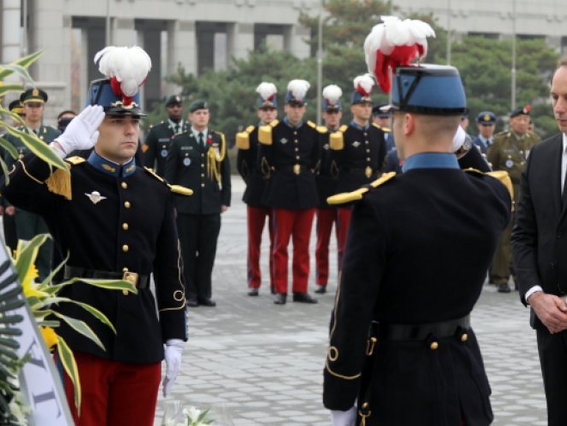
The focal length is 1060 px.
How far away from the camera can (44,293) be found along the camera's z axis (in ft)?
7.85

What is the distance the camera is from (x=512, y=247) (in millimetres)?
4932

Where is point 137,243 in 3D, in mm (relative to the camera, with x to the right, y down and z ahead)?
(-577, 122, 4212)

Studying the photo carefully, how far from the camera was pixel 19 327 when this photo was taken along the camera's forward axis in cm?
211

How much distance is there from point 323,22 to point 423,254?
4776 cm

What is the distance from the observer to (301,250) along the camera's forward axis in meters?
12.1

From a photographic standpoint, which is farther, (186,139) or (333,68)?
(333,68)

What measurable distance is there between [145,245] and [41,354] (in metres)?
2.13

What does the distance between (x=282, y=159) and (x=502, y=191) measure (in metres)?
8.71

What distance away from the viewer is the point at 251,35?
5586 centimetres

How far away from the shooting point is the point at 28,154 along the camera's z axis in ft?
13.1

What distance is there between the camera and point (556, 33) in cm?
5721

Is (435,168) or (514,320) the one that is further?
(514,320)

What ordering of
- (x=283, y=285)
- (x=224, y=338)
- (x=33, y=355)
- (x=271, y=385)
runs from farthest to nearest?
(x=283, y=285), (x=224, y=338), (x=271, y=385), (x=33, y=355)

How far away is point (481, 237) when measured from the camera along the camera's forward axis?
339 centimetres

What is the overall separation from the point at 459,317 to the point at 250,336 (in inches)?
242

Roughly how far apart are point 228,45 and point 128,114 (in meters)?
53.1

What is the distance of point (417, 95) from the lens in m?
3.31

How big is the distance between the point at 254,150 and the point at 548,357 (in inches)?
324

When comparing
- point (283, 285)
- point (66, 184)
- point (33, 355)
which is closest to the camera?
point (33, 355)

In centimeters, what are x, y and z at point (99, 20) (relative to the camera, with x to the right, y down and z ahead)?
(-954, -996, 5506)

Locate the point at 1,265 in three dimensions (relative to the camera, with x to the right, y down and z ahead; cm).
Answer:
(-56, 10, 212)

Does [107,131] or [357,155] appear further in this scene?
[357,155]
